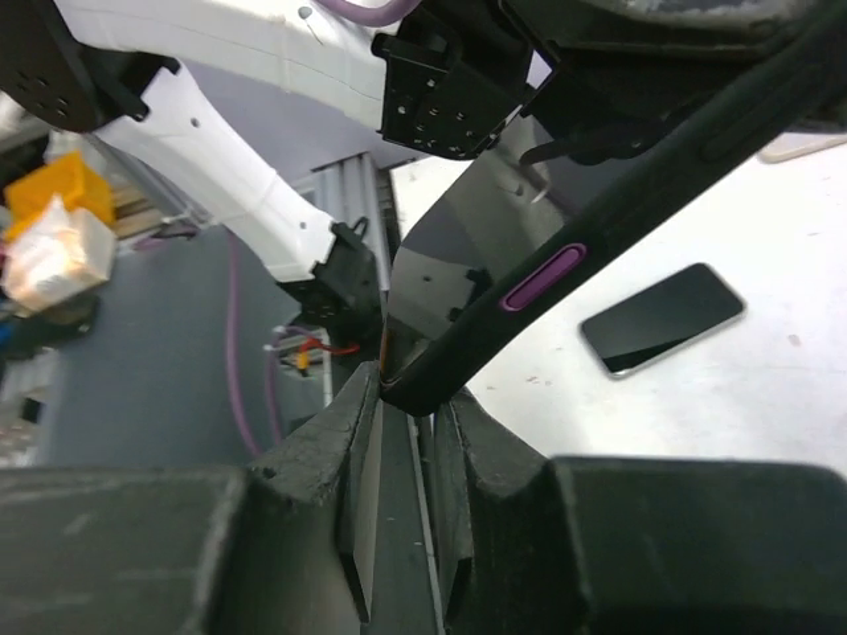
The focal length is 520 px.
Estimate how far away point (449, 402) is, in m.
0.113
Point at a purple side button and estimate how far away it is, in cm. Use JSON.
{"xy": [543, 275], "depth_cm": 9.4}
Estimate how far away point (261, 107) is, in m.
0.685
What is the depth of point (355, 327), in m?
0.567
